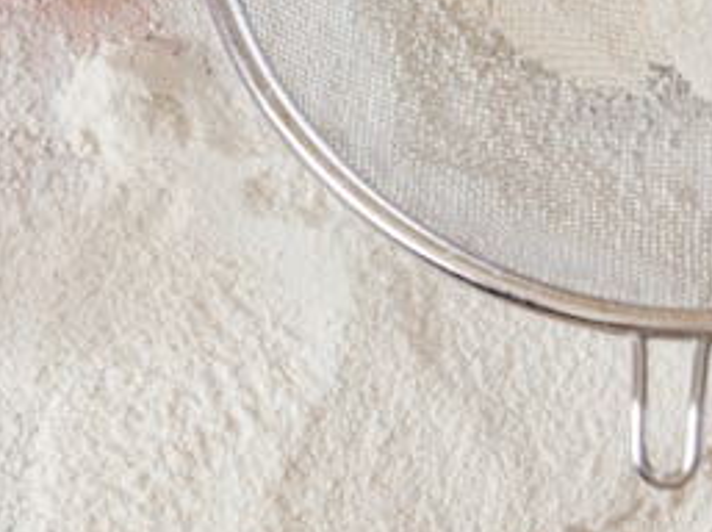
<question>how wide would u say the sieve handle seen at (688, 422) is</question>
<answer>Approx. 0.013 m.</answer>
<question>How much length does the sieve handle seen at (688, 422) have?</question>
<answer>Approx. 0.027 m.</answer>
